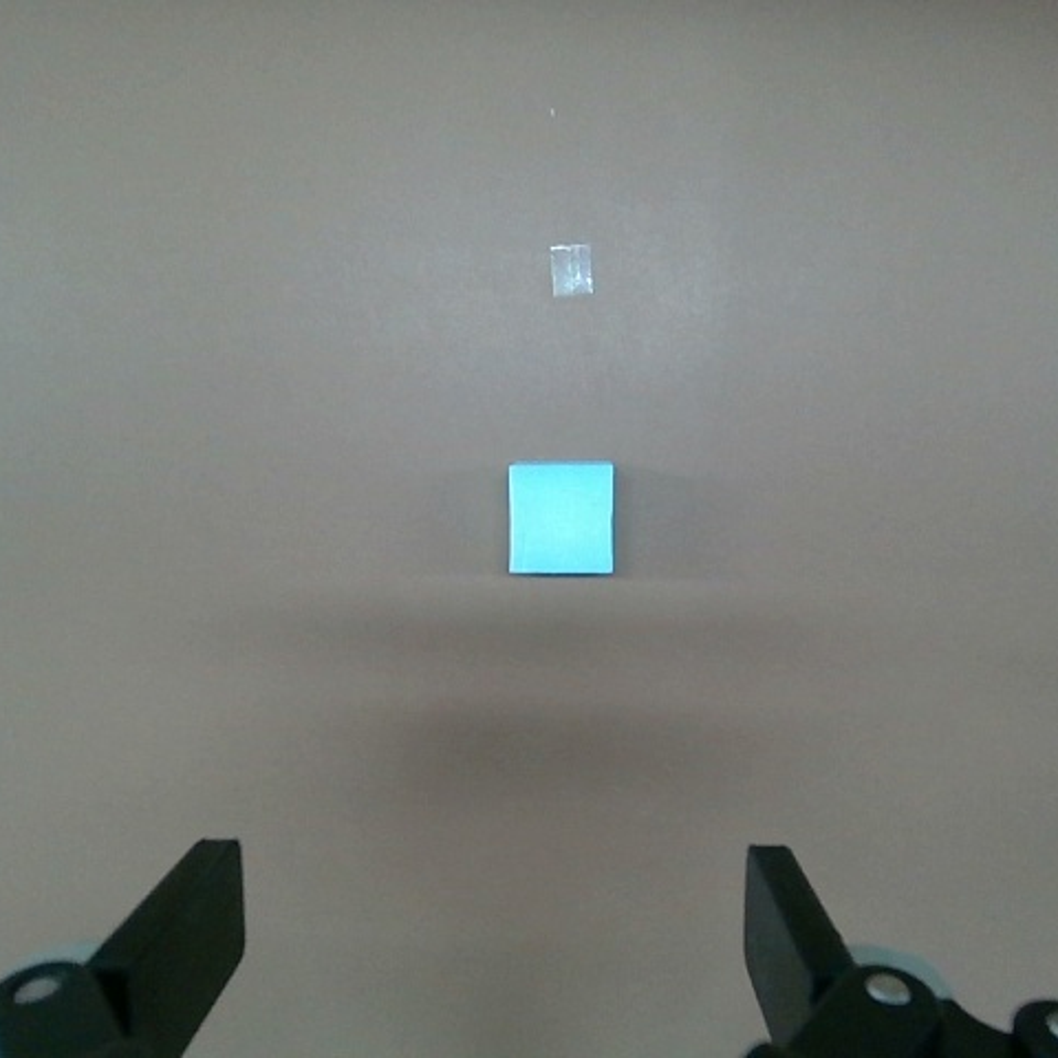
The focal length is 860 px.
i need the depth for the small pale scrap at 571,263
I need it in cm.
The camera is 52.4 centimetres from the small pale scrap at 571,263.
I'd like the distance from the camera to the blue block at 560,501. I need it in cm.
That's 49.8 centimetres.
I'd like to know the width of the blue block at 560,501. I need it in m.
I'd put it at 0.059 metres.
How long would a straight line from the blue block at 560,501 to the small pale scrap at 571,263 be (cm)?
They're about 15.0 centimetres apart.
